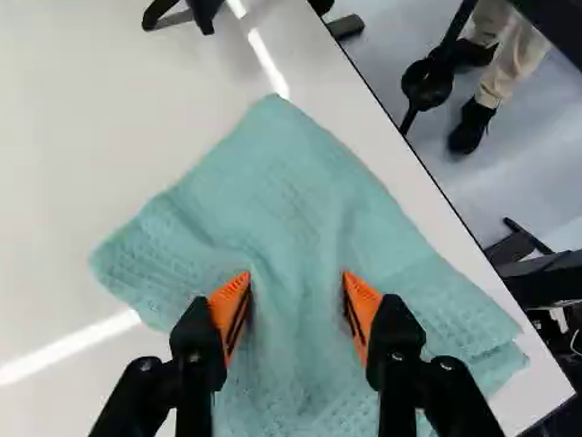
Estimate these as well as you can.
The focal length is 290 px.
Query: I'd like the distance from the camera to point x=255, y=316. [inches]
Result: 7
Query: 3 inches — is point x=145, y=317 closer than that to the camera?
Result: no
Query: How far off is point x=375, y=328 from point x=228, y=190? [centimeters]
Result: 14
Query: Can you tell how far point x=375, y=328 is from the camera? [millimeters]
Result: 127
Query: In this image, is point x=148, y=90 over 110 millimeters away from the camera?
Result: yes
